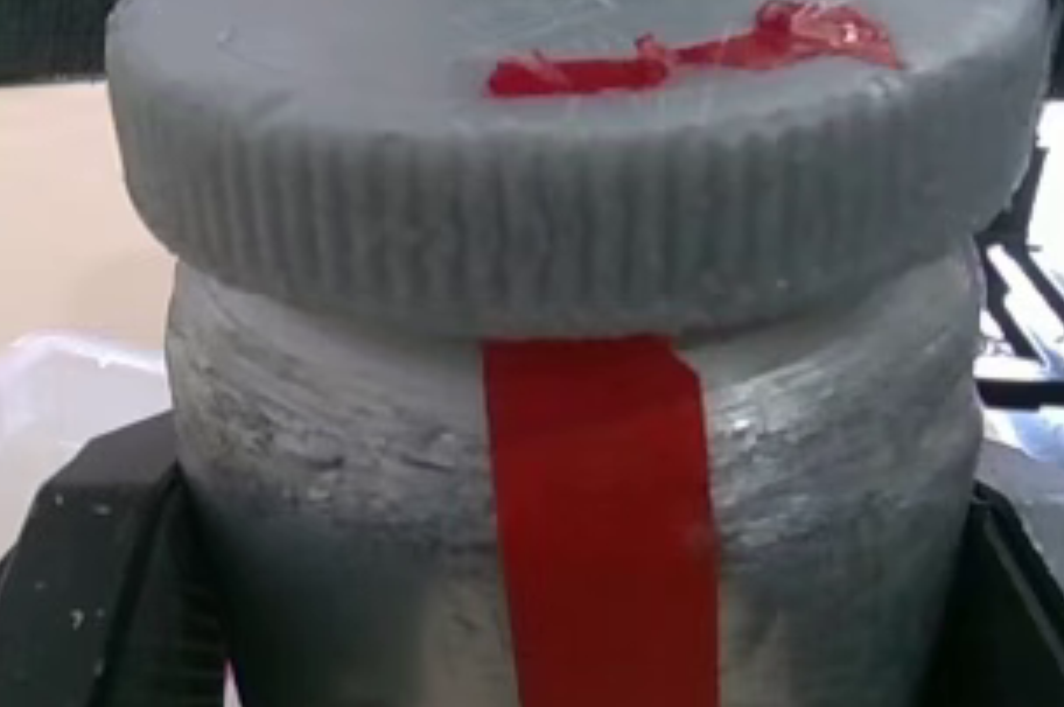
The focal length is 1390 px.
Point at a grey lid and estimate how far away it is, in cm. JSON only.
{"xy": [320, 148], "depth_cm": 6.0}
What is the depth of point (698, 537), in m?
0.06
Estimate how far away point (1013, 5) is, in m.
0.07
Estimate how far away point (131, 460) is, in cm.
8.3
